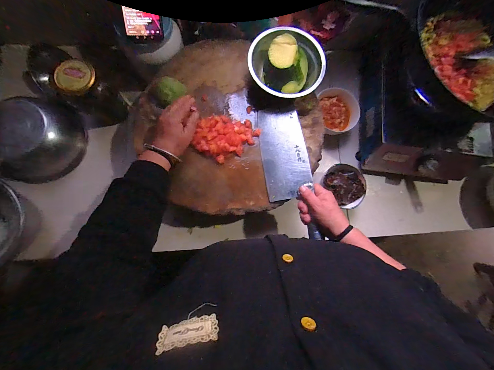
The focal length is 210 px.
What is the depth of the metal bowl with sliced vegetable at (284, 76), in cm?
44.7
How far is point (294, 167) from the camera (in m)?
0.45
